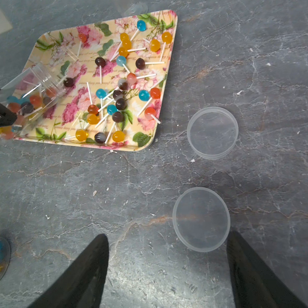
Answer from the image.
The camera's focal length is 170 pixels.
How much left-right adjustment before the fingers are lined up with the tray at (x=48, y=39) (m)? 0.243 metres left.
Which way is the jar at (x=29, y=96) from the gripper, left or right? Left.
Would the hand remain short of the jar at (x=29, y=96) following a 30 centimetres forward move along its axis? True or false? False.
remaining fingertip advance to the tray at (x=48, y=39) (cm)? 34.3 centimetres.
